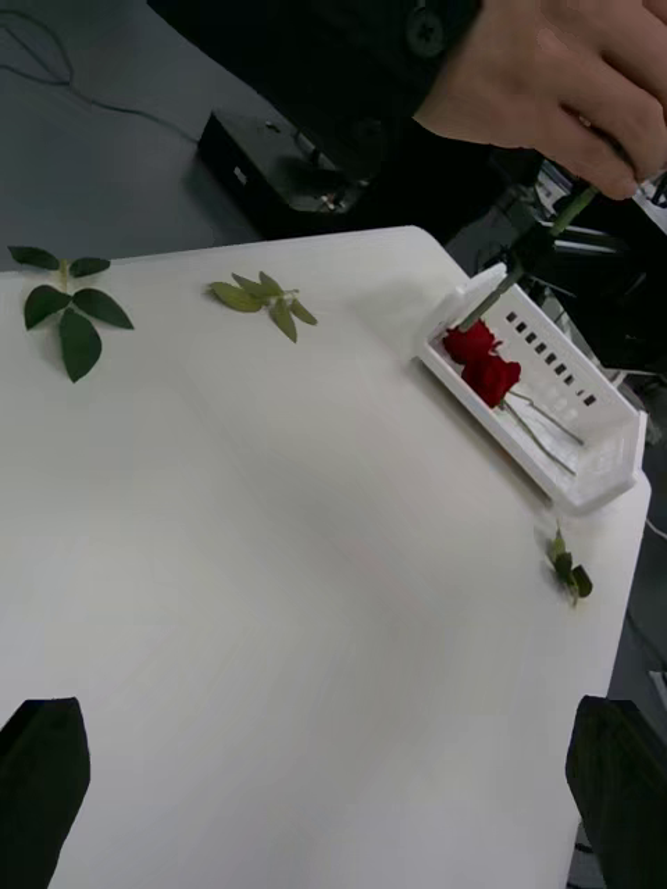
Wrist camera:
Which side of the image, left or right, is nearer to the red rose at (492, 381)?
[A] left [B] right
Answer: B
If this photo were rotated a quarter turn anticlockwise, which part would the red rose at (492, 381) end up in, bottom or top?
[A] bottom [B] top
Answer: B
